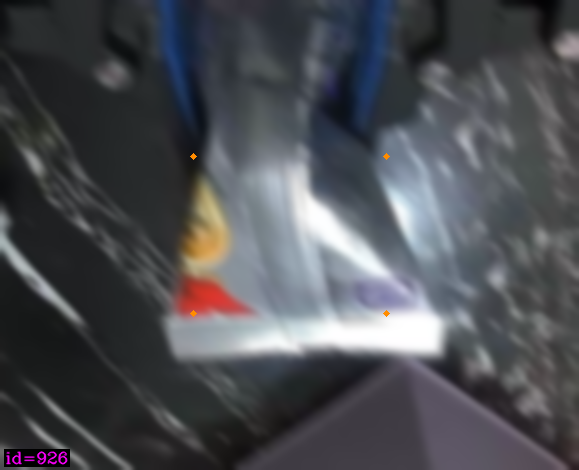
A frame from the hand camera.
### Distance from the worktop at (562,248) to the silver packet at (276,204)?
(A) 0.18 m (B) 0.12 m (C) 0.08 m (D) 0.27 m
(B) 0.12 m

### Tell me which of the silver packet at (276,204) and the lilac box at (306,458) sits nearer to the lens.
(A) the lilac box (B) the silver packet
(B) the silver packet

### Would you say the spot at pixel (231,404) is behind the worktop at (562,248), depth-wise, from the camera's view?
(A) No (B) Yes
(B) Yes

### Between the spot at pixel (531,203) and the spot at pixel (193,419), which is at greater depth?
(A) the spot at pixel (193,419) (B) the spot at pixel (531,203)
(A) the spot at pixel (193,419)

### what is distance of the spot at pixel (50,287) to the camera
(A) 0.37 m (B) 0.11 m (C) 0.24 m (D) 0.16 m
(D) 0.16 m

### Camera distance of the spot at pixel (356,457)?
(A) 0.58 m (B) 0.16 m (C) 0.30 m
(B) 0.16 m

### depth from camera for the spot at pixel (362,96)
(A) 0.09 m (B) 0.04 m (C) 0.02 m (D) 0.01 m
(A) 0.09 m

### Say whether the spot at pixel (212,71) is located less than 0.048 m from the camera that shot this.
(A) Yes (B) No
(B) No

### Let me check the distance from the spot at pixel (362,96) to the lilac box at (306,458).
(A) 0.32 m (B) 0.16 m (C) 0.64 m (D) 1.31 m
(B) 0.16 m

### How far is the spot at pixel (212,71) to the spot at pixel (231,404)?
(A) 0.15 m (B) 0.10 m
(A) 0.15 m

